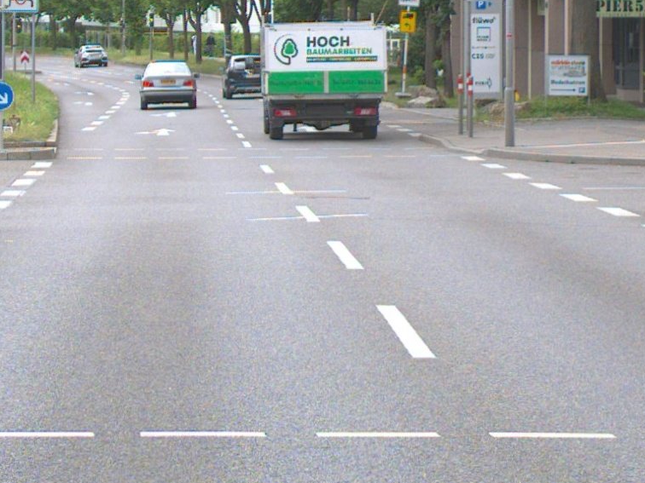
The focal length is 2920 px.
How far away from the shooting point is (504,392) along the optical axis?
13.5m

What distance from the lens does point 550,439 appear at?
11.8 meters

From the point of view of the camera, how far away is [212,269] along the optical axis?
20.9 m

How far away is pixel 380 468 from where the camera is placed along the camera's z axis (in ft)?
36.1

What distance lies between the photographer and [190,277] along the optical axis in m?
19.8

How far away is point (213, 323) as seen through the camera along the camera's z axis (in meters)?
16.6

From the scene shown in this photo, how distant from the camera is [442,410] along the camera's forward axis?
1265 centimetres

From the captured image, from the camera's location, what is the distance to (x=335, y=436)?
11.9 metres

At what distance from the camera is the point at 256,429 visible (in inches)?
474
